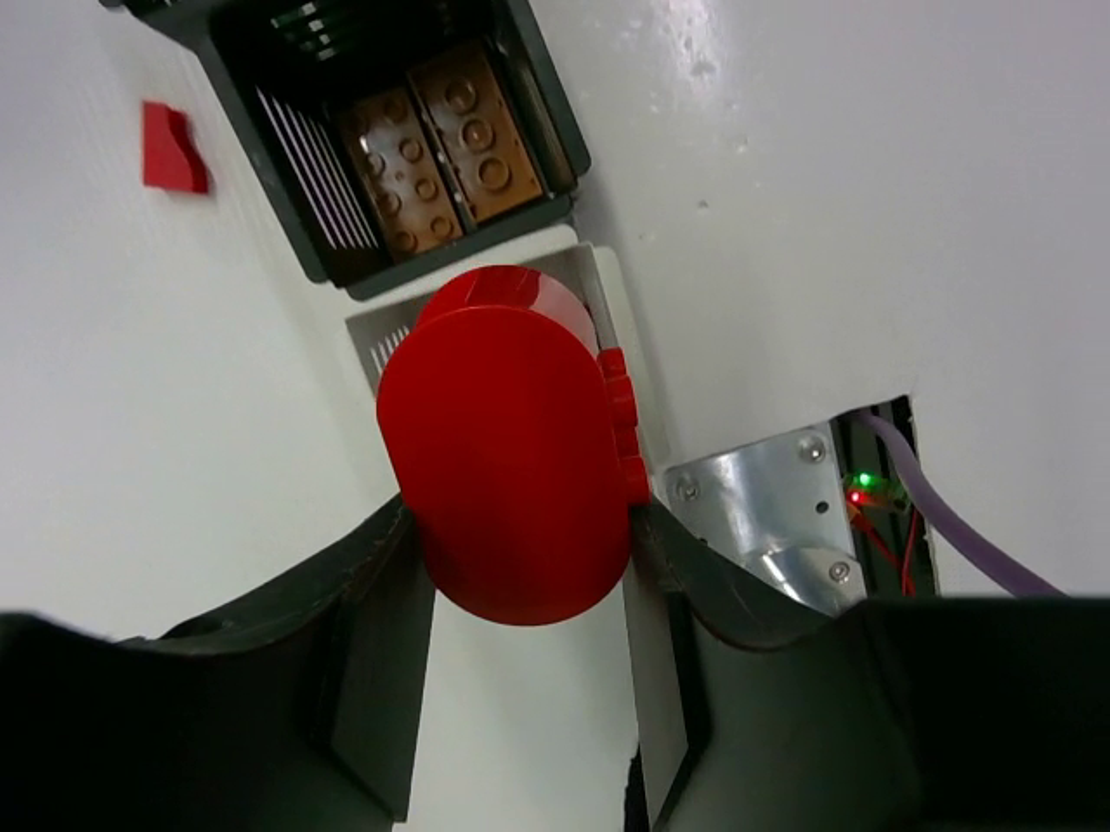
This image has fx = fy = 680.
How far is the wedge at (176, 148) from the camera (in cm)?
26.9
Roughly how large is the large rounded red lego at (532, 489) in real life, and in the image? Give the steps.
True size ~ 7.1 cm
Edge pixels: (464, 274), (572, 616)
Size in the image = sqrt((572 - 464)**2 + (616 - 274)**2) = 359 px
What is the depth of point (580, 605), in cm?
13.7
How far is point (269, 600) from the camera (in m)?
0.085
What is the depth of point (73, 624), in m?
0.323
